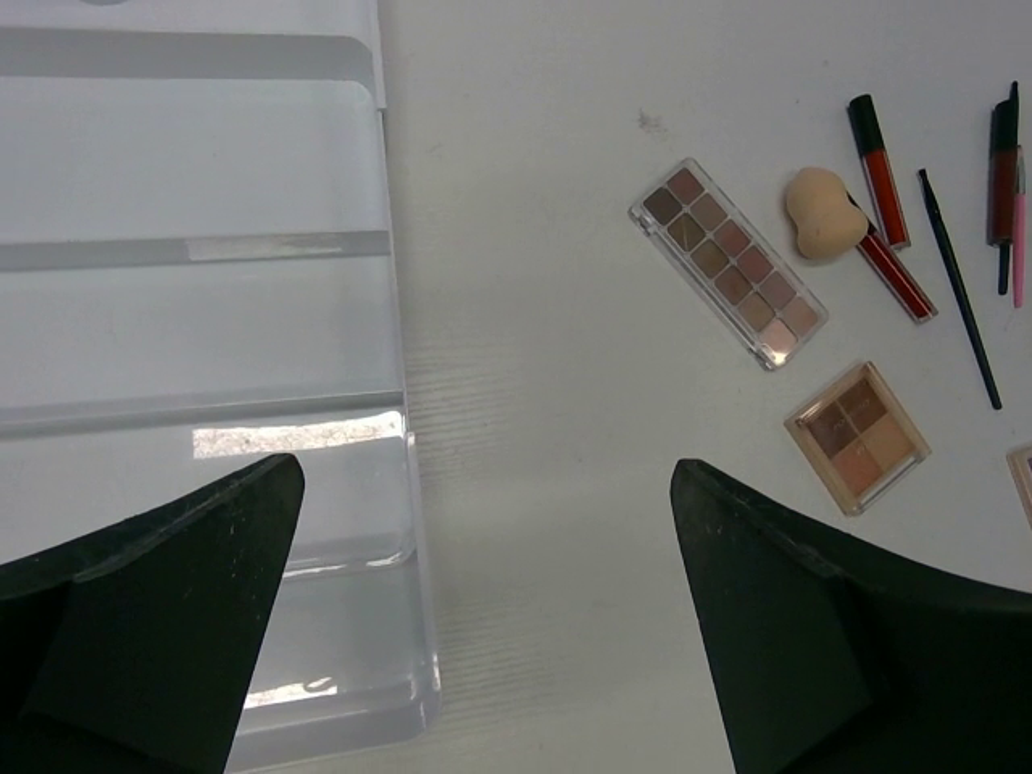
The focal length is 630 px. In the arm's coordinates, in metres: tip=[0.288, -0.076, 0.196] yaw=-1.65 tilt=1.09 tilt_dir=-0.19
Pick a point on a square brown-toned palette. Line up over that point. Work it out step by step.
Square brown-toned palette: pixel (858, 436)
Where the gripper would land: (427, 495)
Error right in the picture ≈ 0.251 m
Error up in the picture ≈ 0.038 m
Picture right, in the arm's axes = (cos(yaw), sin(yaw)) = (cos(-1.65), sin(-1.65)) = (-0.079, -0.997)
Picture up, in the arm's axes = (-sin(yaw), cos(yaw)) = (0.997, -0.079)
Move = error right · picture right + error up · picture up = 0.251 · (-0.079, -0.997) + 0.038 · (0.997, -0.079) = (0.018, -0.253) m
Target = tip + move = (0.288, -0.076) + (0.018, -0.253) = (0.306, -0.329) m
Length of the move = √(0.018² + (-0.253)²) = 0.254 m
Lined up to begin with (within 0.02 m)? 0.254 ≥ 0.02, so no
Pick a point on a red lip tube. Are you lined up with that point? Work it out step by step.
Red lip tube: pixel (879, 149)
Where the gripper would land: (427, 495)
Error right in the picture ≈ 0.276 m
Error up in the picture ≈ 0.222 m
Picture right, in the arm's axes = (cos(yaw), sin(yaw)) = (cos(-1.65), sin(-1.65)) = (-0.079, -0.997)
Picture up, in the arm's axes = (-sin(yaw), cos(yaw)) = (0.997, -0.079)
Move = error right · picture right + error up · picture up = 0.276 · (-0.079, -0.997) + 0.222 · (0.997, -0.079) = (0.200, -0.293) m
Target = tip + move = (0.288, -0.076) + (0.200, -0.293) = (0.488, -0.369) m
Length of the move = √(0.200² + (-0.293)²) = 0.355 m
Lined up (within 0.02 m)? 0.355 ≥ 0.02, so no
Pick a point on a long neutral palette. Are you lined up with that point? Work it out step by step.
Long neutral palette: pixel (729, 262)
Where the gripper would land: (427, 495)
Error right in the picture ≈ 0.172 m
Error up in the picture ≈ 0.139 m
Picture right, in the arm's axes = (cos(yaw), sin(yaw)) = (cos(-1.65), sin(-1.65)) = (-0.079, -0.997)
Picture up, in the arm's axes = (-sin(yaw), cos(yaw)) = (0.997, -0.079)
Move = error right · picture right + error up · picture up = 0.172 · (-0.079, -0.997) + 0.139 · (0.997, -0.079) = (0.125, -0.182) m
Target = tip + move = (0.288, -0.076) + (0.125, -0.182) = (0.413, -0.258) m
Length of the move = √(0.125² + (-0.182)²) = 0.221 m
Lined up (within 0.02 m)? 0.221 ≥ 0.02, so no
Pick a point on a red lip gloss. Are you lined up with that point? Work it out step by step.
Red lip gloss: pixel (895, 274)
Where the gripper would land: (427, 495)
Error right in the picture ≈ 0.281 m
Error up in the picture ≈ 0.139 m
Picture right, in the arm's axes = (cos(yaw), sin(yaw)) = (cos(-1.65), sin(-1.65)) = (-0.079, -0.997)
Picture up, in the arm's axes = (-sin(yaw), cos(yaw)) = (0.997, -0.079)
Move = error right · picture right + error up · picture up = 0.281 · (-0.079, -0.997) + 0.139 · (0.997, -0.079) = (0.116, -0.291) m
Target = tip + move = (0.288, -0.076) + (0.116, -0.291) = (0.404, -0.367) m
Length of the move = √(0.116² + (-0.291)²) = 0.313 m
Lined up (within 0.02 m)? 0.313 ≥ 0.02, so no
